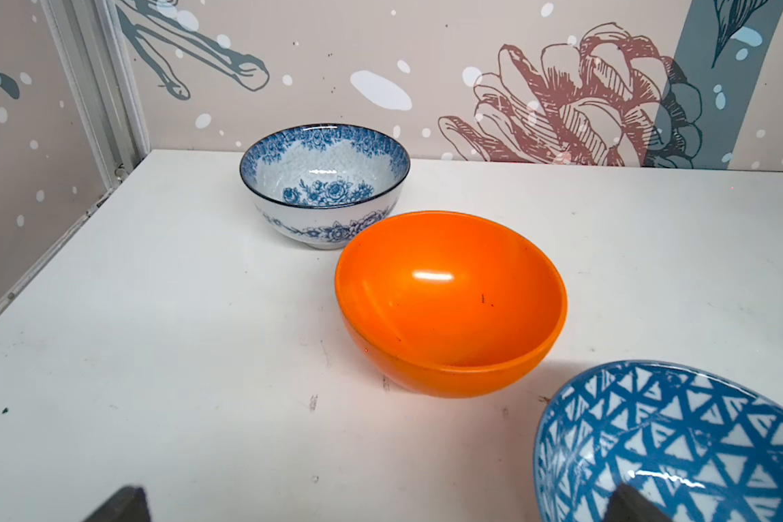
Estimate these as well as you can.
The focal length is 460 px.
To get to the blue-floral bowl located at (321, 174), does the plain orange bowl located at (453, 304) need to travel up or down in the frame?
up
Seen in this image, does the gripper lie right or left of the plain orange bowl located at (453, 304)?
left
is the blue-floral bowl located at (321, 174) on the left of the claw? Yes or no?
yes
